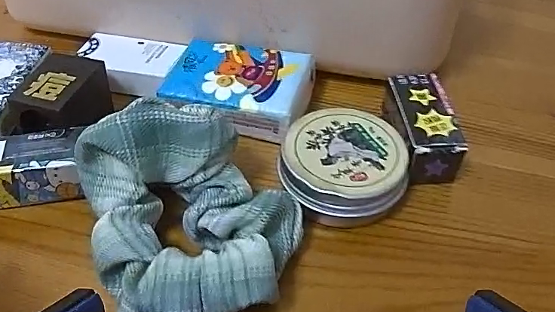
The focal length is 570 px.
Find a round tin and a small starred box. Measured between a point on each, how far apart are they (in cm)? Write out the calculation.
Round tin: pixel (345, 163), depth: about 22.4 cm
Small starred box: pixel (428, 126), depth: about 23.8 cm
Offset in the image plane: about 4.1 cm
Depth offset = 23.8 - 22.4 = 1.4 cm
Straight-line distance = sqrt(offset in the image plane^2 + depth offset^2) = sqrt(4.1^2 + 1.4^2) = 4.3 cm
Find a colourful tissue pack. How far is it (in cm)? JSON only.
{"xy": [240, 84], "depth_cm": 25.7}
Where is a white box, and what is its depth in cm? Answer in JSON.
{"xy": [138, 62], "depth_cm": 28.0}
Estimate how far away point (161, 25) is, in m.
0.285
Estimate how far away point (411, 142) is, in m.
0.233
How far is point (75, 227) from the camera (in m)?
0.223
